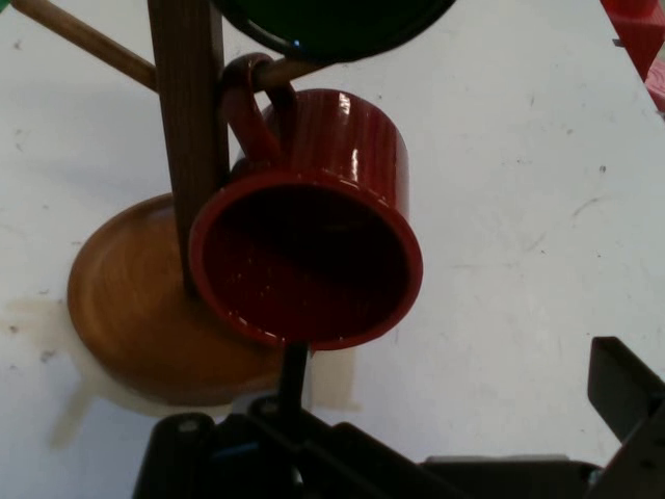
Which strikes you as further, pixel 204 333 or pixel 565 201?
pixel 565 201

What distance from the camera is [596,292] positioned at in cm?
38.9

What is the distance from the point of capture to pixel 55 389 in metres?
0.32

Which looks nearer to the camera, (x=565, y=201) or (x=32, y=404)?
(x=32, y=404)

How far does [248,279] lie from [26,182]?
8.22 inches

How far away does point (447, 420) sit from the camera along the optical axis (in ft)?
1.05

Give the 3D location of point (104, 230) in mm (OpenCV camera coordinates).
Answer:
(-132, -11, 365)

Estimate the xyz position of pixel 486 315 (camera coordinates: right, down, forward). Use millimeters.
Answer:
(90, 39, 371)

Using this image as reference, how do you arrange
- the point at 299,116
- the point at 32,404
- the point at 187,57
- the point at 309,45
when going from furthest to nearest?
the point at 32,404, the point at 299,116, the point at 187,57, the point at 309,45

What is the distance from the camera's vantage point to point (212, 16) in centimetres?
22.7

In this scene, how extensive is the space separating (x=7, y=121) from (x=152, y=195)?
14.3cm

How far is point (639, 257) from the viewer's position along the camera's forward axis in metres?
0.41

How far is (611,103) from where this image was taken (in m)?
0.55

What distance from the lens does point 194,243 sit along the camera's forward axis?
0.867 ft

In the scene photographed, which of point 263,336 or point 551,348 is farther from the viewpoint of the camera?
point 551,348

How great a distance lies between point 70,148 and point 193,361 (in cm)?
22.7

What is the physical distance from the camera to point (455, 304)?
376mm

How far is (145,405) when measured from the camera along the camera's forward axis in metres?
0.31

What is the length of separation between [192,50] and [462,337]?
0.22m

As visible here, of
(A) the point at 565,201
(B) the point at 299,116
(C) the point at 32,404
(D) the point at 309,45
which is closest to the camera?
(D) the point at 309,45

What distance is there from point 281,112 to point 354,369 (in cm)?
14.2

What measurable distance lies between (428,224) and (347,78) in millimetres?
192

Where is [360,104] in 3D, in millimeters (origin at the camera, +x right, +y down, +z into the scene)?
(13, -68, 297)
